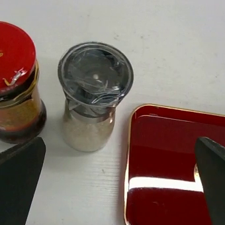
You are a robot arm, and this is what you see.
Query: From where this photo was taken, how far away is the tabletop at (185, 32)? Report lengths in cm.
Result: I'd say 43.7 cm.
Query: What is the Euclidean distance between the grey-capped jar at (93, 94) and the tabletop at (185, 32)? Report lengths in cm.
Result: Best guess: 29.7 cm.
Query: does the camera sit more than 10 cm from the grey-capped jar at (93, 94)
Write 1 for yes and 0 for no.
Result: 1
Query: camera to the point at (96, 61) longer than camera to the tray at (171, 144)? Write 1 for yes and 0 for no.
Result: 0
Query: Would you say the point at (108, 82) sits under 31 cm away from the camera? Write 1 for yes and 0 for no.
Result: 1
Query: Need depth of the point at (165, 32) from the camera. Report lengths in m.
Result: The depth is 0.429 m.
